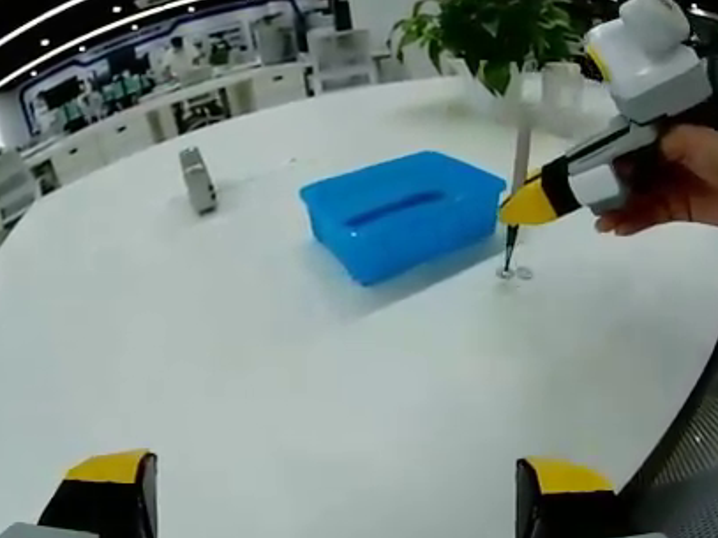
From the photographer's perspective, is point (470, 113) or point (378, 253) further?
point (470, 113)

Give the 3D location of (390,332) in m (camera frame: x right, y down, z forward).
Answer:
(0.023, 0.046, 0.268)

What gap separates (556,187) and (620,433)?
161 mm

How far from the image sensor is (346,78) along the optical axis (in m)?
2.618

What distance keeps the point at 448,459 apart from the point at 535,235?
0.825 feet

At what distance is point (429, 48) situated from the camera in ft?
2.324

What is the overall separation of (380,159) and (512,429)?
1.456 feet

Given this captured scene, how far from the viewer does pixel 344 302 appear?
29.9cm

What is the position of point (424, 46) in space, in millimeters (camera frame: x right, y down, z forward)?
(150, -495, 716)

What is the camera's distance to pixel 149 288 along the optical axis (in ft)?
1.140

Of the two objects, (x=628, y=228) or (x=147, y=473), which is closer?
(x=147, y=473)

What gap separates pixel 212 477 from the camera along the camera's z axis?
0.184 meters

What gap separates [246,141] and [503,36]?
0.569 metres

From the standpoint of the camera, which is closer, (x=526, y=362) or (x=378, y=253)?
(x=526, y=362)

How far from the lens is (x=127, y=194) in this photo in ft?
1.984

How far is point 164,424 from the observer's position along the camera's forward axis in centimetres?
21.4

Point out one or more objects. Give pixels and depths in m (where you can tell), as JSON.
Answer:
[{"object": "tweezers", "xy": [512, 240], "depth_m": 0.273}, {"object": "potted plant", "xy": [496, 22], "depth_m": 0.526}, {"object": "container", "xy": [399, 214]}]

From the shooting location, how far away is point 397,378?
0.766 ft
